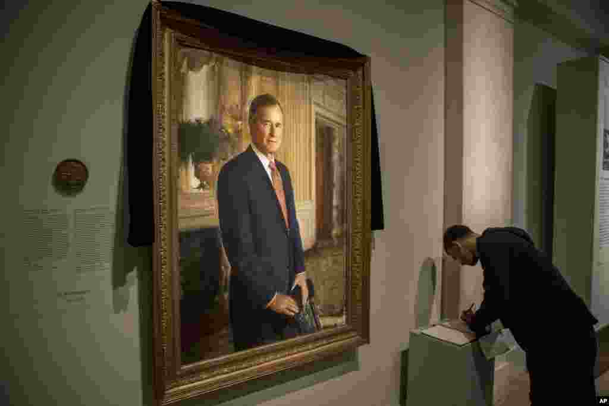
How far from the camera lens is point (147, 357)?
1691 millimetres

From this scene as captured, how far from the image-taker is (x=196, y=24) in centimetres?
169

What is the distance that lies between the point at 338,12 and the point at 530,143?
9.39 ft

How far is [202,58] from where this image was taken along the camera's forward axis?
1.77 meters

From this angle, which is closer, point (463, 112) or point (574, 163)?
point (463, 112)

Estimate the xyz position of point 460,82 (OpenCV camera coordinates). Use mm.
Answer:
(1220, -947, 2900)

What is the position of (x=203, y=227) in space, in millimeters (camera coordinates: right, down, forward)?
(-488, 118, 1791)

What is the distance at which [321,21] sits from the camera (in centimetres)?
228

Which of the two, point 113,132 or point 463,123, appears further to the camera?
point 463,123

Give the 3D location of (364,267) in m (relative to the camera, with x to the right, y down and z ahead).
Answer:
(0.39, 0.41, 2.38)

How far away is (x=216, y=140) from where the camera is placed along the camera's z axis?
1826 millimetres

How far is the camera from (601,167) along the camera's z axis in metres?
3.86

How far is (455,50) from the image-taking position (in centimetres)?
292

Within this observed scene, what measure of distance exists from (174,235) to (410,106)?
1.97 metres

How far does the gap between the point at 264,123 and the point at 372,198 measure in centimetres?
86

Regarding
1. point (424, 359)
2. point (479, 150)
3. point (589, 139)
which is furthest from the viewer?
point (589, 139)

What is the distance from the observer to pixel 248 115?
1.94 meters

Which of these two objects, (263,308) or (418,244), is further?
(418,244)

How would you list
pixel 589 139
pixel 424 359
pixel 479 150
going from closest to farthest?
pixel 424 359 < pixel 479 150 < pixel 589 139

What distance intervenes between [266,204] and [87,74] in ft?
3.32

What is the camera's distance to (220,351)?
6.08ft

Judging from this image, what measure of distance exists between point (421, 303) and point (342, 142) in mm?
1457

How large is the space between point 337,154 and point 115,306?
1.45 meters
